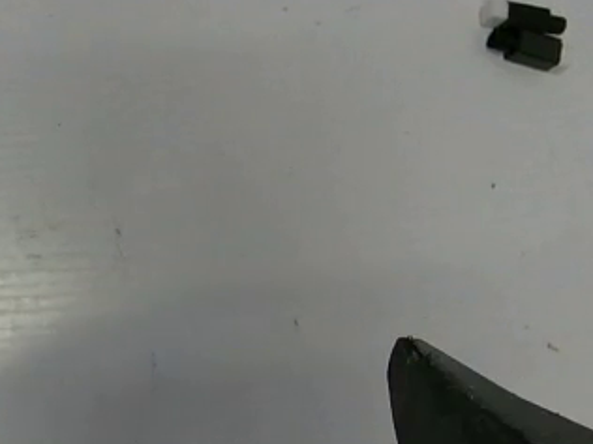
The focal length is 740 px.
1. Range to the spot at pixel (55, 32), in centimeters?
Roughly 30.5 centimetres
2. Find the depth of the spot at pixel (524, 272). (in centimeters)
Roughly 36.1 centimetres
3. How far does the camera sit from the spot at pixel (381, 439), in centimeters?
Roughly 32.6 centimetres
4. Is the camera more than 60 centimetres away from the spot at pixel (6, 103)?
No
5. I want to know how far the spot at pixel (6, 102) is from the camera. (in centimeters)
Roughly 29.5 centimetres
6. Measure how far the spot at pixel (524, 272) and the spot at pixel (381, 439) are from each other. (in centimeters)
Roughly 10.6 centimetres
